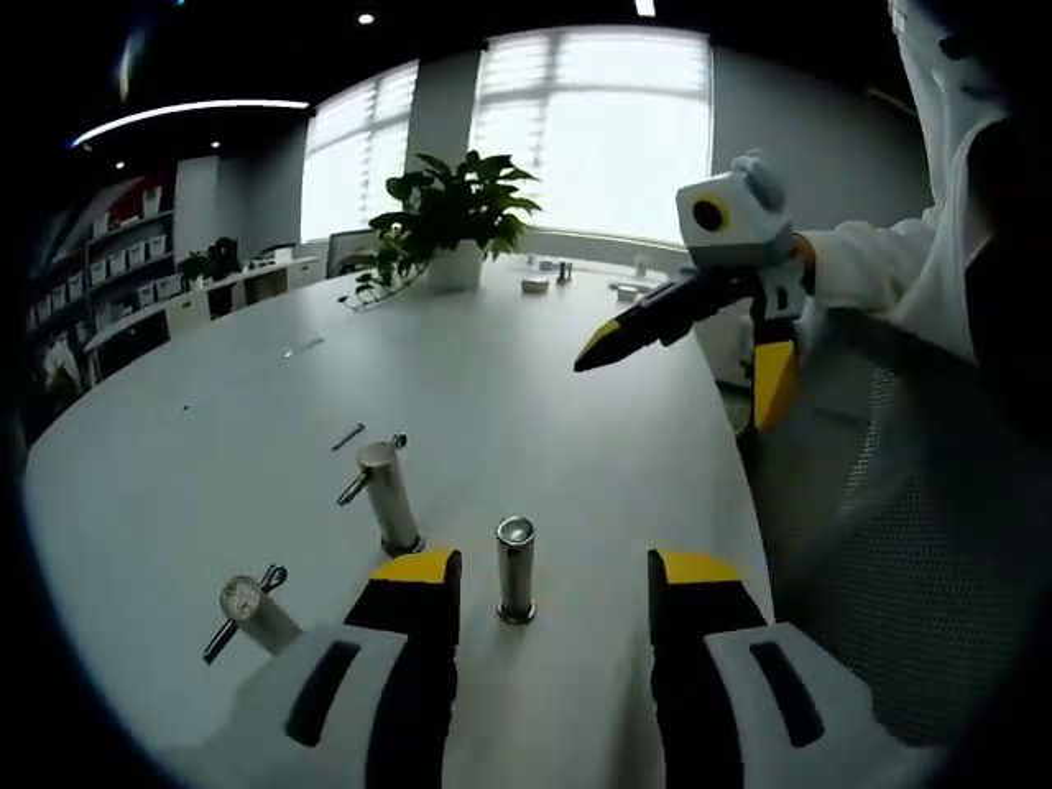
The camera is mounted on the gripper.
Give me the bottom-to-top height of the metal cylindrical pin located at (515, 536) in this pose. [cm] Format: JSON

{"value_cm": 6.4}

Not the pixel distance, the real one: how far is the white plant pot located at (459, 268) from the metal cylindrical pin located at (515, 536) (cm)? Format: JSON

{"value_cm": 76.3}

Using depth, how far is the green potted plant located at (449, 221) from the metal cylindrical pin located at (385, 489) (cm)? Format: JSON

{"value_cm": 72.9}

